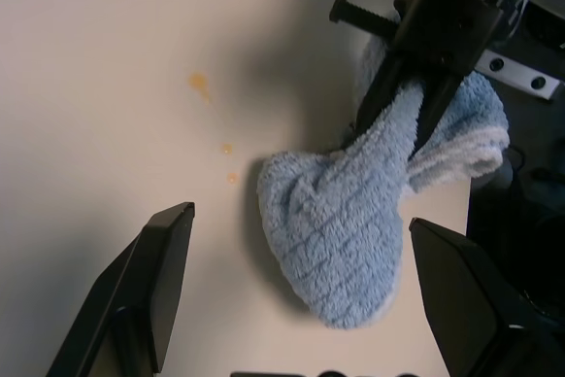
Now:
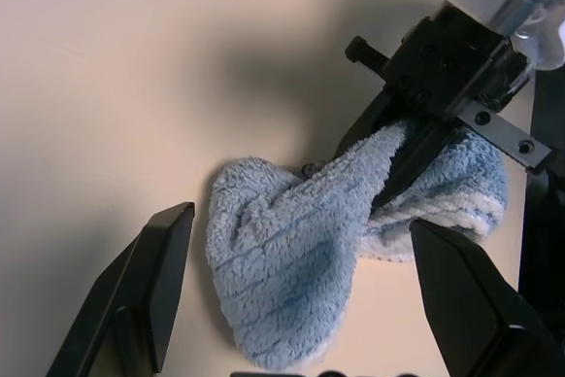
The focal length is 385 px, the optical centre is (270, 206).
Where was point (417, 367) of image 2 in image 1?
[371, 346]
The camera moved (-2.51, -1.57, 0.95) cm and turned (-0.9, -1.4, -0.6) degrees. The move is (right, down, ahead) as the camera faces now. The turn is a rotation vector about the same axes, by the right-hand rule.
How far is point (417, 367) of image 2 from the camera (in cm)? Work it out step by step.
In image 1: (371, 346)
Lens distortion: small
Without the rotation = (371, 346) rotated by (0.9, 1.4, 0.6) degrees = (379, 341)
Shift in x = 379 − 417 = -38 px
Pixels from centre = 379 − 270 = 109 px
Depth = (focal length × move right − pixels from centre × move ahead) ÷ shift = (385 × (-2.51) − 109 × 0.95) ÷ (-38) = (-966.35 − 103.55) ÷ (-38) = -1069.9 ÷ (-38) = 28.2 cm
